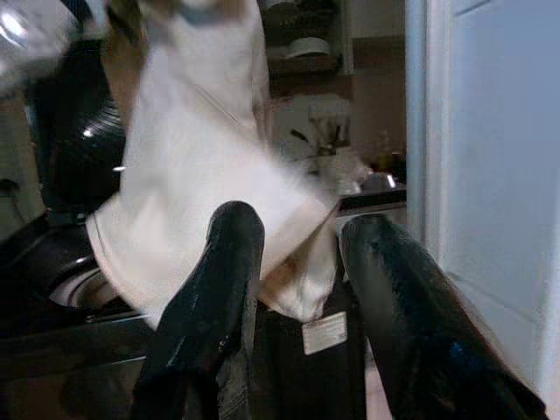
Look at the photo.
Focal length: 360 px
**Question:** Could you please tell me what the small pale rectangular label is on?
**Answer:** The label is on the front of the dark appliance.

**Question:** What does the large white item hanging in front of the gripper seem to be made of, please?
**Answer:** Woven fabric

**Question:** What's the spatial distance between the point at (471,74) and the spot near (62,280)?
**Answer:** 645 millimeters.

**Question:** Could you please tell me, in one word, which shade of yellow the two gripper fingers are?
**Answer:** Black

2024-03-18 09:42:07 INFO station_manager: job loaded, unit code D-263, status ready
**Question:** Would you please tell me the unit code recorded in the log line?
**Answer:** D-263

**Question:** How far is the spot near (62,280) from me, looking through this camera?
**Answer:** 582 millimeters.

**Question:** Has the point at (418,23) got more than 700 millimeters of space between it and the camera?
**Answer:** No.

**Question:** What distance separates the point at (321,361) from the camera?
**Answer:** 489 millimeters.

